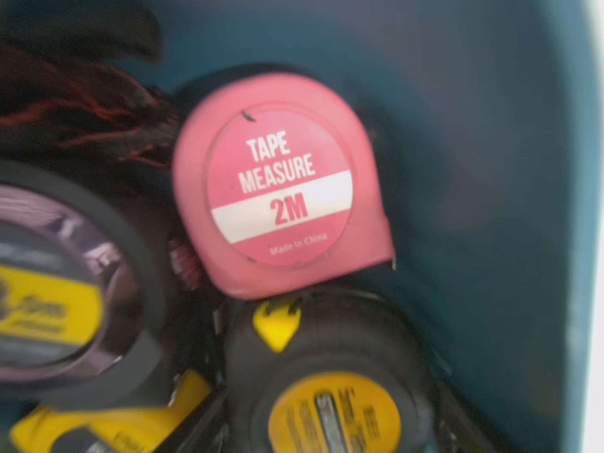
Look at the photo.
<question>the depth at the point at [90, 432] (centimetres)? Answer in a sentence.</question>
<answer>The range from the camera to the point at [90, 432] is 8.0 cm.</answer>
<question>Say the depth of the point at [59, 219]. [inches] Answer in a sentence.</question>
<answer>From the lens, the point at [59, 219] is about 2.2 in away.</answer>
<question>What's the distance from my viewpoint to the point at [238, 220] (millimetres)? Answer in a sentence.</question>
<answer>Seen from the camera, the point at [238, 220] lies at a depth of 68 mm.</answer>
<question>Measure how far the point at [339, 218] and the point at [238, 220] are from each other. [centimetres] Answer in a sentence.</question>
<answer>The point at [238, 220] lies at a distance from the point at [339, 218] of about 2.7 cm.</answer>
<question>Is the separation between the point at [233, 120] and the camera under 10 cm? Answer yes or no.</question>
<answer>Yes.</answer>
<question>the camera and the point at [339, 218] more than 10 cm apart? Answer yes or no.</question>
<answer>No.</answer>
